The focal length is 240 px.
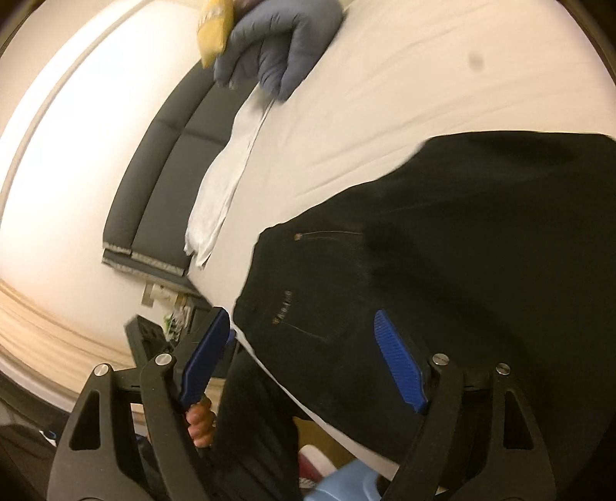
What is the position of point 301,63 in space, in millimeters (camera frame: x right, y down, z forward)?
(-31, -669, 641)

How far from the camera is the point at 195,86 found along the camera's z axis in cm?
122.4

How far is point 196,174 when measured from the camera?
1.355 metres

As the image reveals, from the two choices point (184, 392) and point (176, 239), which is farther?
point (176, 239)

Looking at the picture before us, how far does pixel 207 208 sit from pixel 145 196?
21.09 inches

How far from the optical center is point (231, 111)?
4.577 ft

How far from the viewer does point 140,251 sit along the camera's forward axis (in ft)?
3.992

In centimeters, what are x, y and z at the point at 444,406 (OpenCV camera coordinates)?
(3.8, 4.4, 5.0)

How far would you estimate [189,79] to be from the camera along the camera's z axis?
117.6 cm

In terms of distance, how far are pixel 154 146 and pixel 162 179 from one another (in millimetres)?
232

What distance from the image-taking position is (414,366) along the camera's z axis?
70 mm

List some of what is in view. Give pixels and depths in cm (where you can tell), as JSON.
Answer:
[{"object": "dark padded headboard", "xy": [161, 185], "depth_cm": 124.4}, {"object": "white cloth", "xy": [223, 180], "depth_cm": 108.6}, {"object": "pants", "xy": [462, 251]}]

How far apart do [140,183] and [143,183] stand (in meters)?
0.017

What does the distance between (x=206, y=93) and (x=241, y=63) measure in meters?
0.794

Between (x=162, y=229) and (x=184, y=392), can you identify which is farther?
(x=162, y=229)

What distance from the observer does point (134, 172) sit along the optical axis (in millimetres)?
1123

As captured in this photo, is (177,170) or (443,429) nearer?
(443,429)

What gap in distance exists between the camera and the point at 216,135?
138.2 centimetres
